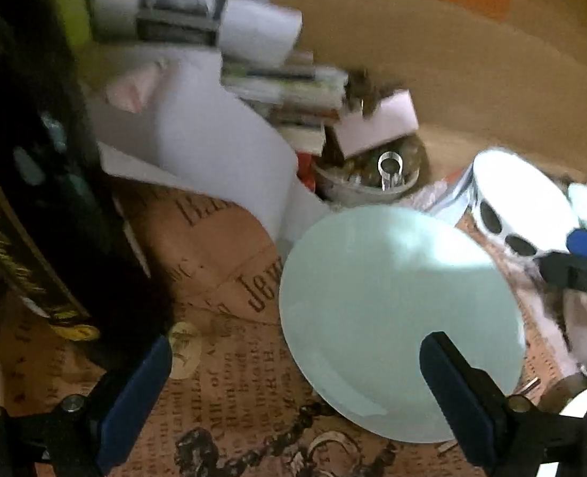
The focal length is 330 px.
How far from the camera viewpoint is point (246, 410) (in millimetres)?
162

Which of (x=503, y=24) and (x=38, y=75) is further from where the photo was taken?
(x=503, y=24)

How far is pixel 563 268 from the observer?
19.4 centimetres

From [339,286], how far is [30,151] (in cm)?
19.8

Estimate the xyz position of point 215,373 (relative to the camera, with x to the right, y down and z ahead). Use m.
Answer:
(-0.045, 0.079, 0.175)

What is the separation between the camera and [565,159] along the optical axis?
360mm

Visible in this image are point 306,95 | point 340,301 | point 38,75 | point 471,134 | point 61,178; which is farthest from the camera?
point 471,134

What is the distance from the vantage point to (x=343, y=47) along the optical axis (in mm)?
266

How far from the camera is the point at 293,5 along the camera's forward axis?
23.4 cm

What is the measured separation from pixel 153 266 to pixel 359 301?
0.138m

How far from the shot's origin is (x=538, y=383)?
0.579 feet

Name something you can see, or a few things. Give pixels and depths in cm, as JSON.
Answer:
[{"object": "white bowl", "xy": [520, 209], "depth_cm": 26.0}, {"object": "mint-green plate", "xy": [398, 315], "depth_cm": 21.5}, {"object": "dark wine bottle", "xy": [19, 177], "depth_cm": 7.8}]

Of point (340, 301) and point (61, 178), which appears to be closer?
point (61, 178)

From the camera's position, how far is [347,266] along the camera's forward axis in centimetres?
23.7

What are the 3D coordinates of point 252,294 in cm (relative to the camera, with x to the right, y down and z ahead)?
(-2.5, 3.3, 19.2)

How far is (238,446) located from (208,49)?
20.9 cm

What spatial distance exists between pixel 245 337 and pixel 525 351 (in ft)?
0.696

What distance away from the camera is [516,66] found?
269mm
